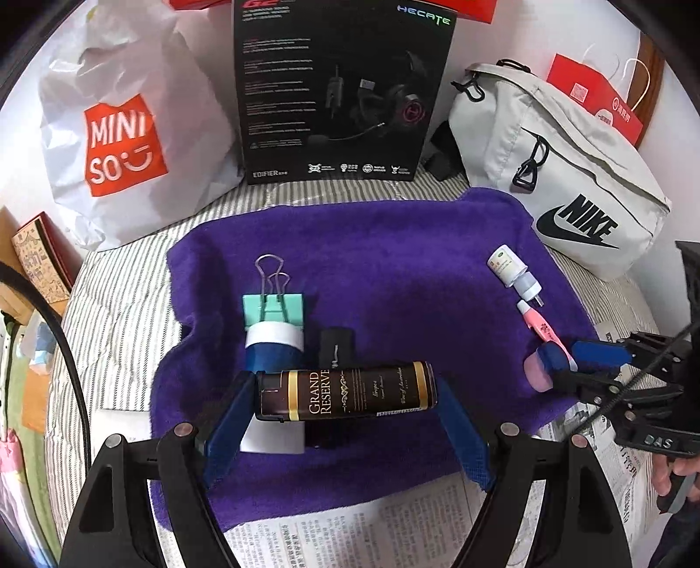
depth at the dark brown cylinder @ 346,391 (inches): 4.2
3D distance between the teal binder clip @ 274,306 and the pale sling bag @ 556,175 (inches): 12.6
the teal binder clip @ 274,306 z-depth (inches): 7.0
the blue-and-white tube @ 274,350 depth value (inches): 5.6
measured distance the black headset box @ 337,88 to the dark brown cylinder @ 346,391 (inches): 10.4
